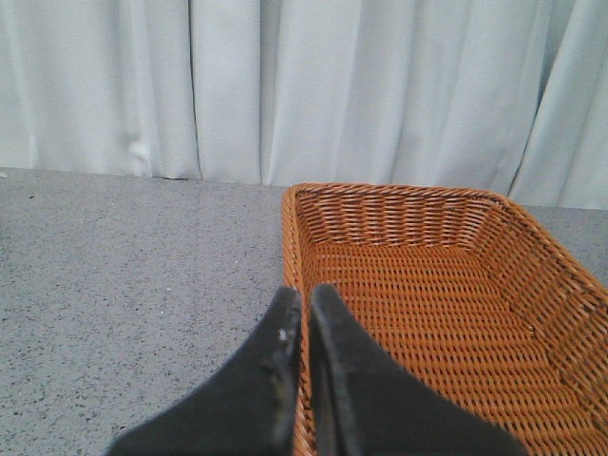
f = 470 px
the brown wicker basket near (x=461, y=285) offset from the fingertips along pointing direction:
0.29 metres.
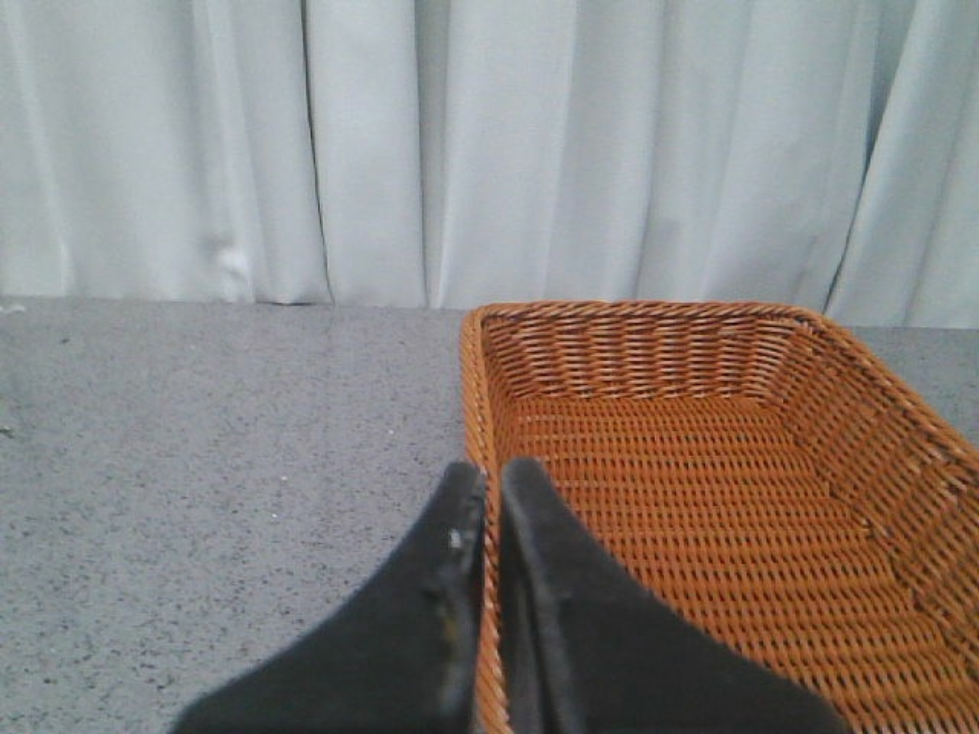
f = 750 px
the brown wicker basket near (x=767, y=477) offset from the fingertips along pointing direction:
0.27 metres.
